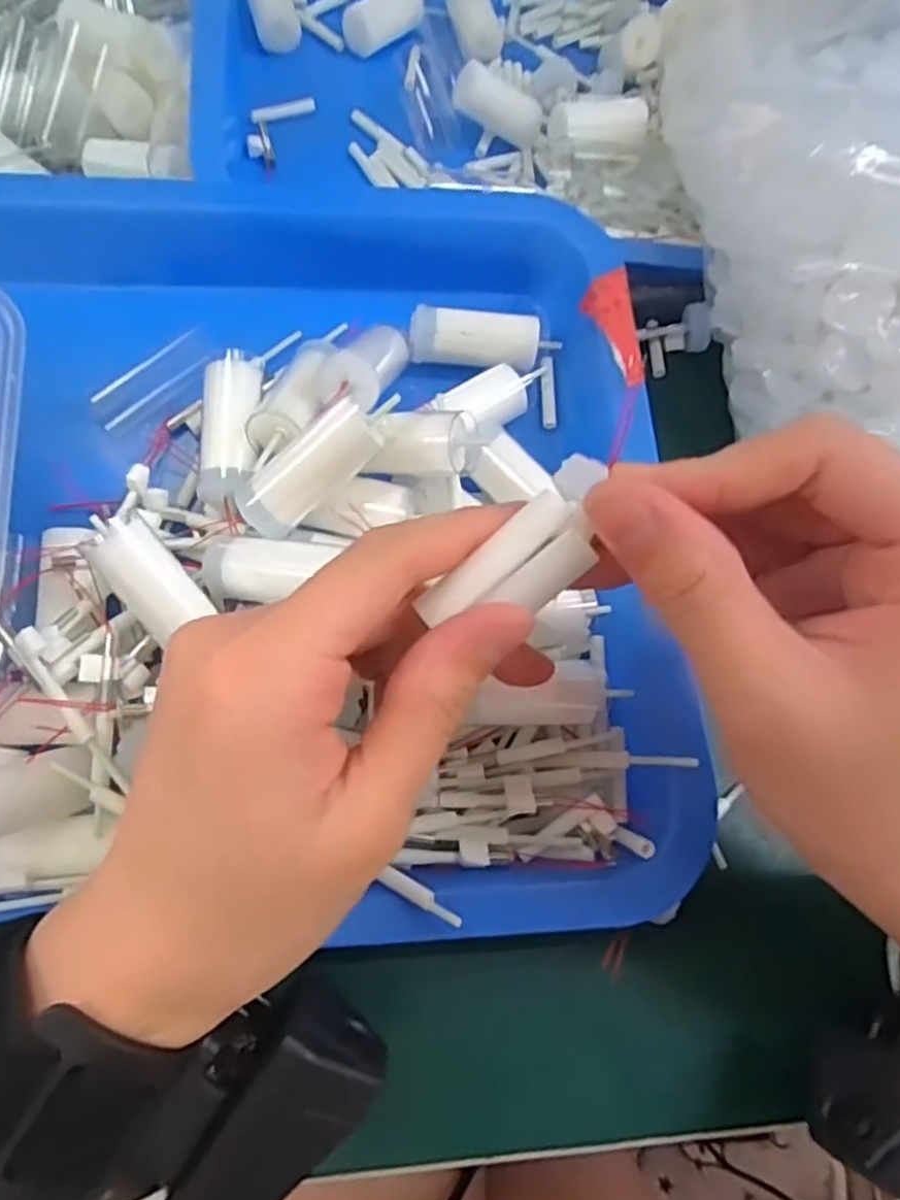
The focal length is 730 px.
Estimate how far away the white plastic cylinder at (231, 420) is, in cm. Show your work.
Endpoints: (234, 350), (221, 510)
Physical span ≈ 5.7 cm
Apparent span = √((234 − 221)² + (510 − 350)²) = 161 px
Depth = focal length × physical span ÷ apparent span = 730 × 5.7 ÷ 161 = 25.8 cm
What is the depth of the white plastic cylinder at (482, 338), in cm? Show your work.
Endpoints: (408, 333), (540, 344)
Physical span ≈ 5.1 cm
Apparent span = √((540 − 408)² + (344 − 333)²) = 132 px
Depth = focal length × physical span ÷ apparent span = 730 × 5.1 ÷ 132 = 28.2 cm
